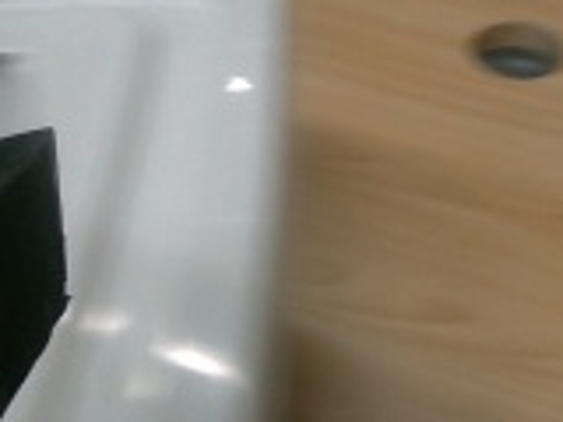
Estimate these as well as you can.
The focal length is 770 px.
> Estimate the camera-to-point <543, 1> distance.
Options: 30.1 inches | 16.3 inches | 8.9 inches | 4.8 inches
16.3 inches
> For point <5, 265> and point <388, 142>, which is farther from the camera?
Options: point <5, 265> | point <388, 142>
point <388, 142>
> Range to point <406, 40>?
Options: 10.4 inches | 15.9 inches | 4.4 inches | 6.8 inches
15.9 inches
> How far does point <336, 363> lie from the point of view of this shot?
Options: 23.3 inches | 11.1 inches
11.1 inches
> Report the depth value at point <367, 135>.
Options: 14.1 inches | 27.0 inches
14.1 inches
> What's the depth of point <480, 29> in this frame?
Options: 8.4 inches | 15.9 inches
15.9 inches
